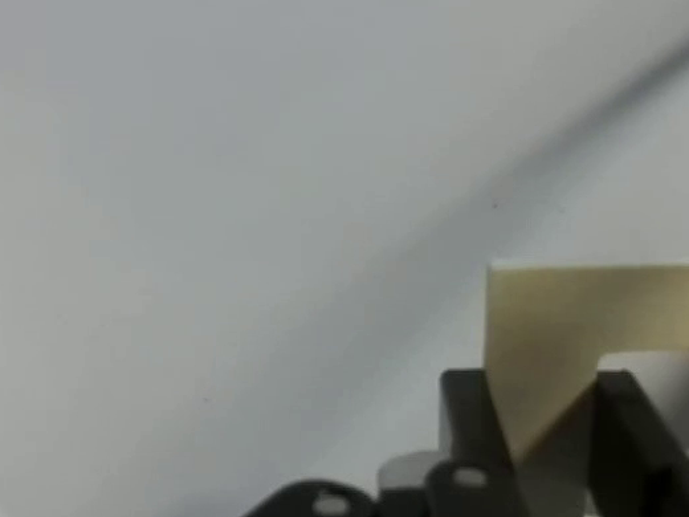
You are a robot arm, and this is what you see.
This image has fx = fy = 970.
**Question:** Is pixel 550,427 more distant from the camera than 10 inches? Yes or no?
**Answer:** no

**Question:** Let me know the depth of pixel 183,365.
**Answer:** Pixel 183,365 sits about 30.4 centimeters away.

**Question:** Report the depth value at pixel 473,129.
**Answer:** About 27.8 centimeters from the camera.

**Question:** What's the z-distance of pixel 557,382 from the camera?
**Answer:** That's 16.0 centimeters.

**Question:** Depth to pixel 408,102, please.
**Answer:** It's roughly 27.5 centimeters from the lens.

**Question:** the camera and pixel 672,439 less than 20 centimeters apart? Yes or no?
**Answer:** yes

